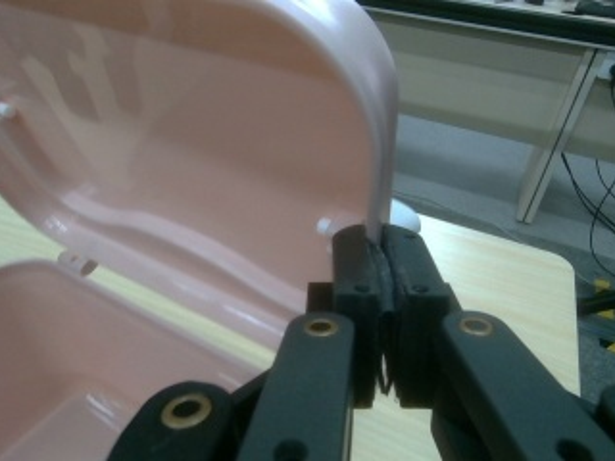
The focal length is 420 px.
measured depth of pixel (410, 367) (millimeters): 77
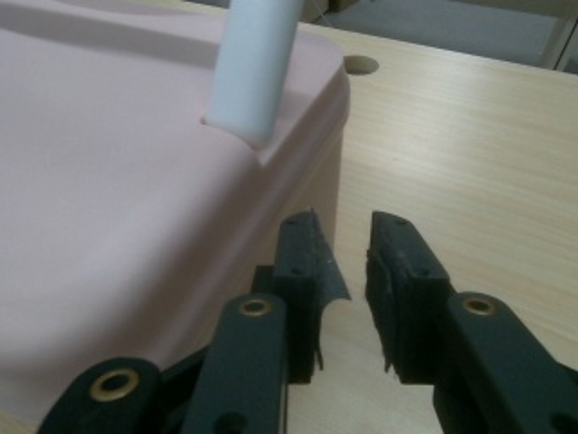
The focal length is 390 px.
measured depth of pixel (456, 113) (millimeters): 371
